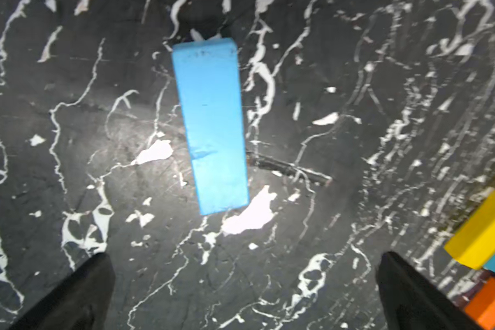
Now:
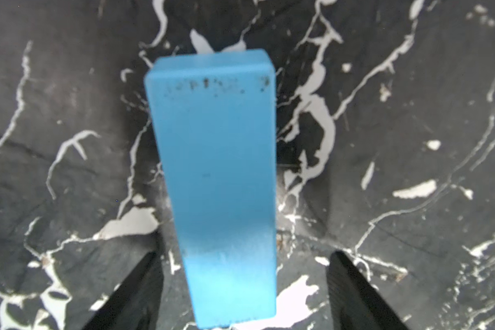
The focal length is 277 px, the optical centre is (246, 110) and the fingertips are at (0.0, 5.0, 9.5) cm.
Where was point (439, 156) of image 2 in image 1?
[335, 96]
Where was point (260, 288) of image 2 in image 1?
[238, 179]
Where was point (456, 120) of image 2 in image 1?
[341, 74]
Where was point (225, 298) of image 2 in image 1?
[220, 183]
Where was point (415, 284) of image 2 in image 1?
[338, 188]
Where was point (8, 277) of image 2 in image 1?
[72, 198]
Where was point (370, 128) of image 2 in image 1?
[293, 81]
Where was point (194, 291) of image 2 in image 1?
[199, 185]
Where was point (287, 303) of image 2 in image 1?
[257, 207]
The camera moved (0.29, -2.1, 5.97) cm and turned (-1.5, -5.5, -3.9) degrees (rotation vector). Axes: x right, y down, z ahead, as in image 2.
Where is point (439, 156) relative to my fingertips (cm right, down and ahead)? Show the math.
In image 1: (335, 96)
Lens distortion: small
Corrected for the turn = (335, 96) rotated by (1.5, 5.5, 3.9) degrees = (367, 95)
Shift in x = 367 - 439 = -72 px
Pixels from centre = 367 - 246 = 121 px
Depth = (focal length * move right - pixels from centre * move ahead) / shift = (277 * 0.29 - 121 * 5.97) / (-72) = (80.33 - 722.37) / (-72) = -642.04 / (-72) = 8.9 cm
Right of the camera = (x - centre x) * depth / focal length = (439 - 246) * 8.9 / 277 = 6.2 cm
Down from the camera = (y - centre y) * depth / focal length = (156 - 110) * 8.9 / 277 = 1.5 cm
Offset = (right, down, depth) - fingertips = (6.2, 1.5, 8.9) - (0.0, 5.0, 9.5) = (6.2, -3.5, -0.6) cm
If I closed now, would that point be between the fingertips? no
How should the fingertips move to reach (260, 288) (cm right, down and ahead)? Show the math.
In image 1: (238, 179)
Lens distortion: small
Corrected for the turn = (238, 179) rotated by (1.5, 5.5, 3.9) degrees = (260, 172)
Shift in y = 172 - 288 = -116 px
Pixels from centre = 172 - 110 = 62 px
Depth = (focal length * move down - pixels from centre * move ahead) / shift = (277 * (-2.1) - 62 * 5.97) / (-116) = (-581.7 - 370.14) / (-116) = -951.84 / (-116) = 8.2 cm
Right of the camera: about 0.4 cm
Down from the camera: about 5.0 cm
Offset = (right, down, depth) - fingertips = (0.4, 5.0, 8.2) - (0.0, 5.0, 9.5) = (0.4, 0.0, -1.3) cm
If I closed now, would that point be between the fingertips? yes
